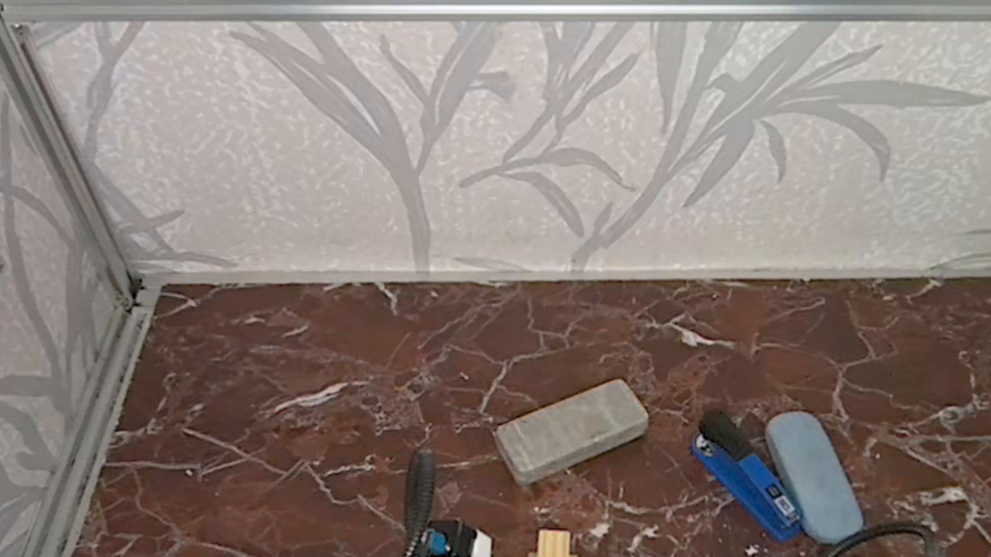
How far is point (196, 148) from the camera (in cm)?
112.8
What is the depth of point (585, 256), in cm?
126.5
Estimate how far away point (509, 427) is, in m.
1.054
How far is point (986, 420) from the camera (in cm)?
110.7
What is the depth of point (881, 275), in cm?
126.1
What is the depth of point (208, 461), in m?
1.068
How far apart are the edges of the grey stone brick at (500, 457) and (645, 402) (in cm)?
17.4
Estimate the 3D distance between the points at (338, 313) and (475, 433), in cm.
26.3
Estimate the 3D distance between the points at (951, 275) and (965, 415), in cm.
24.7
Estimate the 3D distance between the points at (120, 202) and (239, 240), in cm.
14.6
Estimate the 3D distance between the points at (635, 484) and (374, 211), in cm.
47.6
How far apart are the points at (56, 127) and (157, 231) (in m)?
0.189
